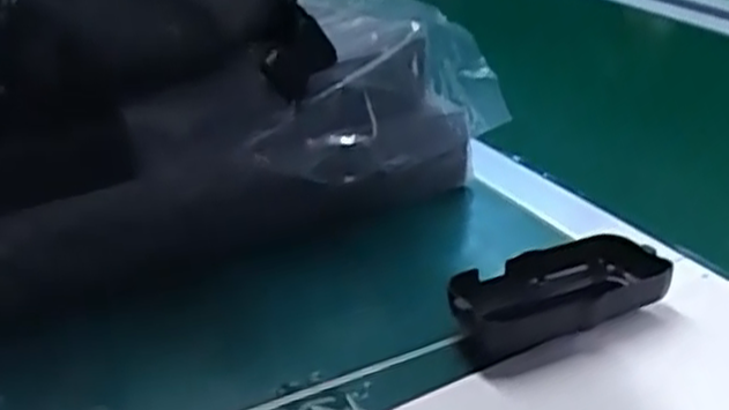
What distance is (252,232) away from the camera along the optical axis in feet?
1.701

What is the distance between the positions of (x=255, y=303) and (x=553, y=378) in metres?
0.202

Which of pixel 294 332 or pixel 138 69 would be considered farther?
pixel 294 332

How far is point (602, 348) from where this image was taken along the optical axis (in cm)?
41.5

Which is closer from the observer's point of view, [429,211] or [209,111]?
[209,111]

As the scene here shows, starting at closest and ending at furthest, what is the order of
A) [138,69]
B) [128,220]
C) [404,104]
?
[138,69]
[128,220]
[404,104]

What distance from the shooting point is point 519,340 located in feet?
1.372

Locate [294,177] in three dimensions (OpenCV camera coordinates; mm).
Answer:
(-40, -16, 505)

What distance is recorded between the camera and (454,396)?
393mm

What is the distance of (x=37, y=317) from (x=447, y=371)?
23.2 cm

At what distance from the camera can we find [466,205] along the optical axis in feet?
1.883

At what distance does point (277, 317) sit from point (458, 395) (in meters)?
0.172

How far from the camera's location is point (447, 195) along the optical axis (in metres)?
0.575

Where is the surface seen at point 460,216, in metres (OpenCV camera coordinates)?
(0.062, 0.007, 0.571)

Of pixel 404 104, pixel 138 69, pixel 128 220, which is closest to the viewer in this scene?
pixel 138 69

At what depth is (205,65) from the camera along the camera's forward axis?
465mm

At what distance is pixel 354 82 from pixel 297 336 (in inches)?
6.20

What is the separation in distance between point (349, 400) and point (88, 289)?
0.177 metres

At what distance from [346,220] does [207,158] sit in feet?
0.296

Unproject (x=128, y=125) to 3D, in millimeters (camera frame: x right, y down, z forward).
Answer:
(-124, -42, 475)

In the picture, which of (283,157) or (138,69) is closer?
(138,69)

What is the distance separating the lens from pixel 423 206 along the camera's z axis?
1.818ft

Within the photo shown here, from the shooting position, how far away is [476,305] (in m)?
0.434
